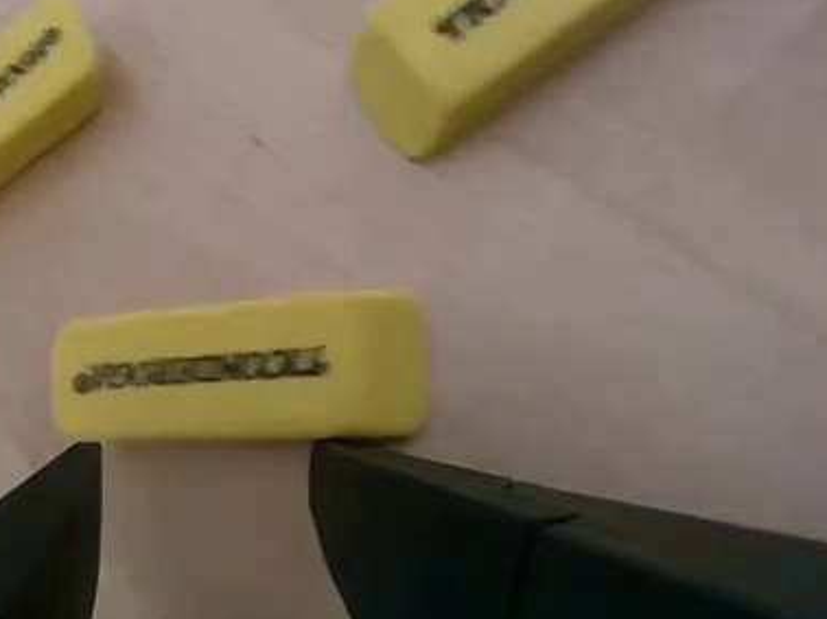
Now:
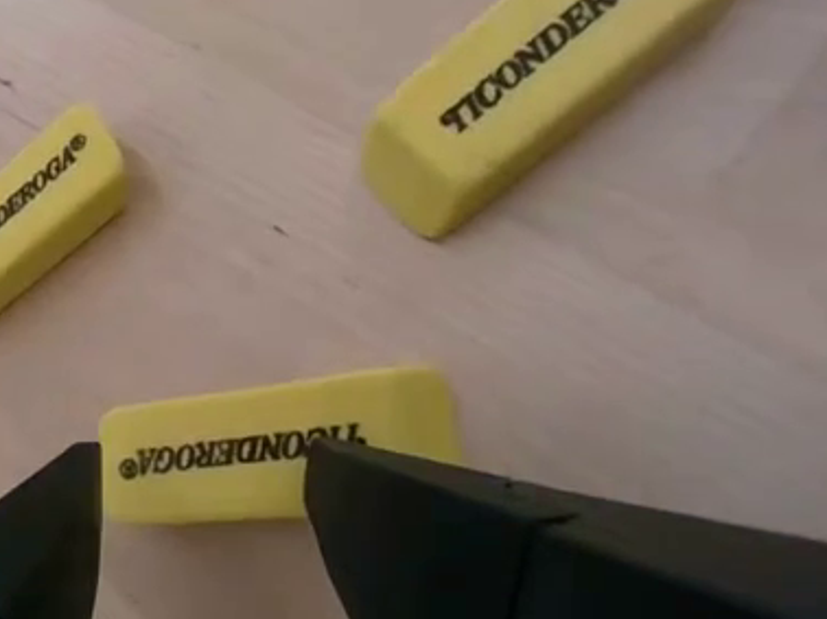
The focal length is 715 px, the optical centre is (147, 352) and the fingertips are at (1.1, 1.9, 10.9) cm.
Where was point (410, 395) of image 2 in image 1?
[381, 322]
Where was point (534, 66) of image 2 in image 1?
out of view
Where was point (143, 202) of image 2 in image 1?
[117, 104]
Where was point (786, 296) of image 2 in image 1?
[774, 239]
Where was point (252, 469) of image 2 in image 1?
[211, 389]
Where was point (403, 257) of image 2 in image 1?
[385, 176]
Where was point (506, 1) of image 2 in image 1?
out of view
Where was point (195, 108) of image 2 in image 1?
[178, 6]
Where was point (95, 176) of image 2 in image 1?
[67, 73]
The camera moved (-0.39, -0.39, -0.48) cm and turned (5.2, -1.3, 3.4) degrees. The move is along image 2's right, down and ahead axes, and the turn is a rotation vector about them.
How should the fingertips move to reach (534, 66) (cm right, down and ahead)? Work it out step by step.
Same point in image 1: out of view, so can't triangulate
Depth by eye ≈ 10.4 cm
Right of the camera = (x - centre x) · depth / focal length = (534 - 147) · 10.4 / 715 = 5.6 cm
Down from the camera = (y - centre y) · depth / focal length = (66 - 352) · 10.4 / 715 = -4.2 cm
Offset = (right, down, depth) - fingertips = (5.6, -4.2, 10.4) - (1.1, 1.9, 10.9) = (4.5, -6.1, -0.5) cm
Would the fingertips close on that exact spot? no
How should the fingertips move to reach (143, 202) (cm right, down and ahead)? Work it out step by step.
Same point in image 1: (117, 104)
Lens distortion: small
Corrected for the turn = (117, 104) rotated by (-5.2, 1.3, -3.4) degrees = (121, 176)
Parallax in y = 176 - 202 = -26 px
Pixels from centre = 176 - 352 = -176 px
Depth = (focal length · move down - pixels from centre · move ahead) / parallax = (715 · (-0.39) - (-176) · (-0.48)) / (-26) = (-278.85 - 84.48) / (-26) = -363.33 / (-26) = 14.0 cm
Right of the camera = (x - centre x) · depth / focal length = (143 - 147) · 14.0 / 715 = -0.1 cm
Down from the camera = (y - centre y) · depth / focal length = (202 - 352) · 14.0 / 715 = -2.9 cm
Offset = (right, down, depth) - fingertips = (-0.1, -2.9, 14.0) - (1.1, 1.9, 10.9) = (-1.2, -4.8, 3.1) cm
Would the fingertips close on that exact spot? no
